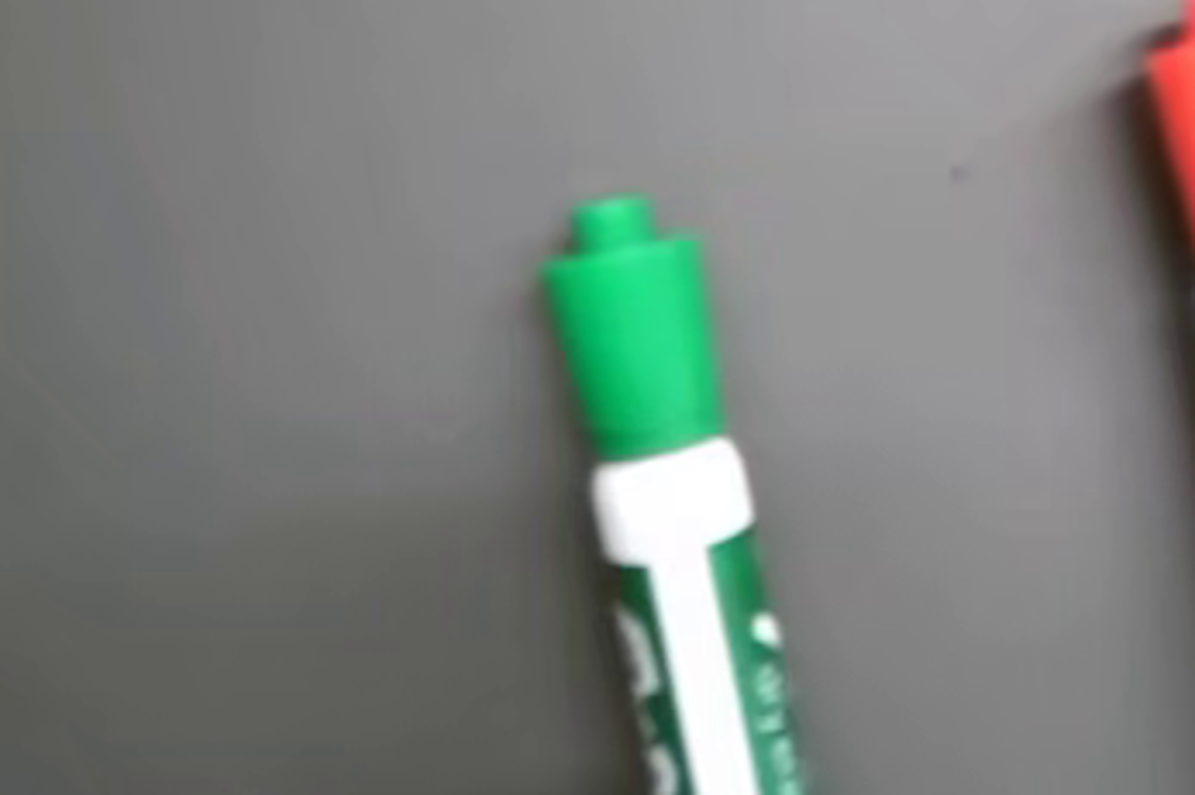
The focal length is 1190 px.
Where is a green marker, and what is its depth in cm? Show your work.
Pixel: (673, 504)
Endpoints: (619, 584), (754, 556)
Apparent size = √((754 − 619)² + (584 − 556)²) = 138 px
Actual size ≈ 1.6 cm
Depth = focal length × actual size ÷ apparent size = 1190 × 1.6 ÷ 138 = 13.8 cm
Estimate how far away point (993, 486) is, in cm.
15.3
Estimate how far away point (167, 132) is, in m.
0.159
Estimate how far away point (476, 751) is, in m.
0.166
